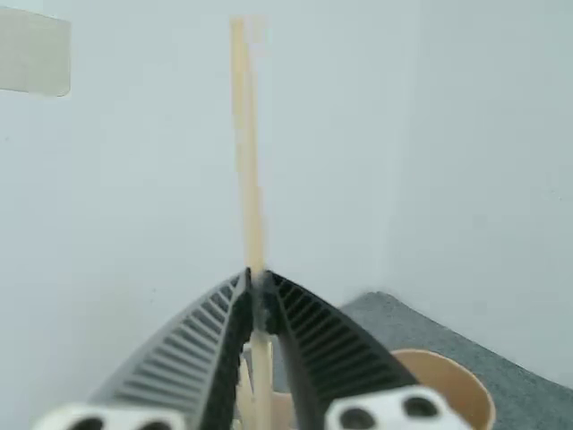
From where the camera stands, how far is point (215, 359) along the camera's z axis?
8.9 cm

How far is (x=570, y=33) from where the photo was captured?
0.491m

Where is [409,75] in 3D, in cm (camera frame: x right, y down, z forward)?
(20.3, -21.1, 63.6)

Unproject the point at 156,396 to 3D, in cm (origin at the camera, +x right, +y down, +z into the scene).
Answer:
(-2.4, 3.6, 8.0)

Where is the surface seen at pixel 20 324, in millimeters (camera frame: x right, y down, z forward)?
(-248, 108, 390)

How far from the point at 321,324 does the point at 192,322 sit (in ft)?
0.106

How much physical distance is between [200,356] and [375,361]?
0.038 m

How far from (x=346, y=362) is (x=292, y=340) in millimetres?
14

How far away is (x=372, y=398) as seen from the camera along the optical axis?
75 millimetres

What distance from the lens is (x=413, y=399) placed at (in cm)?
7.5

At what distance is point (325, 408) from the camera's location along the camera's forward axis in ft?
0.252

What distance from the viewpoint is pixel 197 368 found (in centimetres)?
8.7

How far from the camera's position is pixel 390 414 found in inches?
2.80

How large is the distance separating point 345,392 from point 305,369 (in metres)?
0.011

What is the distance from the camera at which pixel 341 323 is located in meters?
0.101

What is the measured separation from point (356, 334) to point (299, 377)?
18mm

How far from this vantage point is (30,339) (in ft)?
1.303

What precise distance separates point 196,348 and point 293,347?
22 mm
